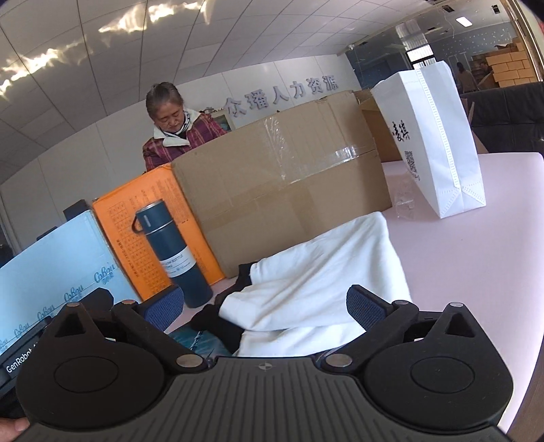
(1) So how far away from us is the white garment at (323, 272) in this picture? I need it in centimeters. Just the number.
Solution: 28.4
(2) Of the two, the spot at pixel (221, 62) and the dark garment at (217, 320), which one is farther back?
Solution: spot at pixel (221, 62)
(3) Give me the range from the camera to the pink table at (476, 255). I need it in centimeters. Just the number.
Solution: 24.4
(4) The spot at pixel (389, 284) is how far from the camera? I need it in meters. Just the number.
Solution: 0.229
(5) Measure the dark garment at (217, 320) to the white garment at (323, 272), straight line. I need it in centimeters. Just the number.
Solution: 13.1
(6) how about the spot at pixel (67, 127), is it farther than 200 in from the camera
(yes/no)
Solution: no
